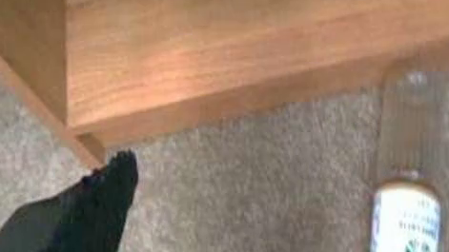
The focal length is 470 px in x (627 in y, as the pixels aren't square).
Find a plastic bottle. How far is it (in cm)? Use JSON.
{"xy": [405, 204], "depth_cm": 36.0}
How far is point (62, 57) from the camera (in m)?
0.378
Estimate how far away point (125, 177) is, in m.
0.125
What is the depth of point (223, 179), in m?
0.424
